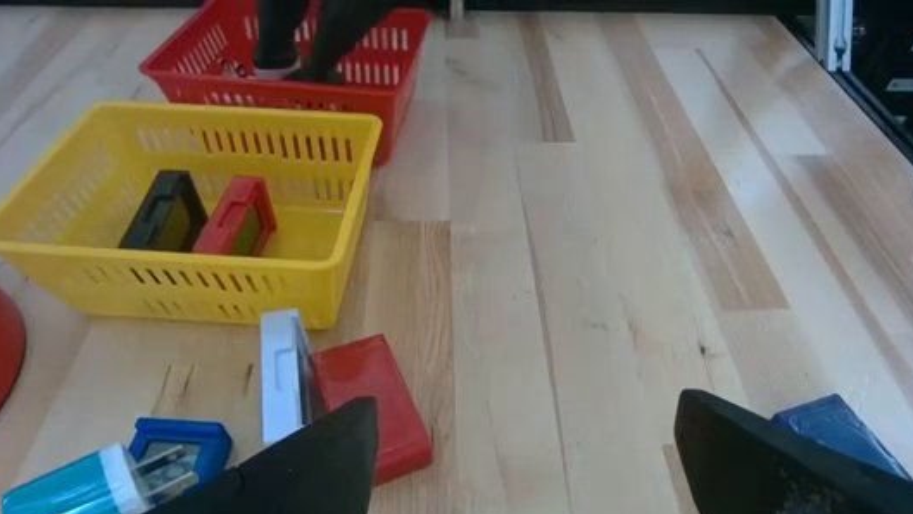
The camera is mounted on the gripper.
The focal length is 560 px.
Query: If a box is put right beside the black block at column 161, row 211 on its left-hand side in the picture, is it horizontally closer to the red flat block at column 380, row 371 than the black block at column 161, row 211 is?
A. yes B. no
Result: B
Query: If a robot misplaced the blue block at column 204, row 440 onto the red flat block at column 380, row 371's location, which direction in the image fixes it, right or left?
A. right B. left
Result: B
Query: If the gripper swept sideways toward the blue block at column 204, row 440, which of its sides, right or left, would the gripper reach first, as seen from the camera?
A. left B. right
Result: B
Query: Someone facing the camera is told to glance toward the light-blue cylinder at column 76, row 492. With 12 o'clock straight ahead, should they glance nearer 3 o'clock or 9 o'clock?
A. 3 o'clock B. 9 o'clock
Result: A
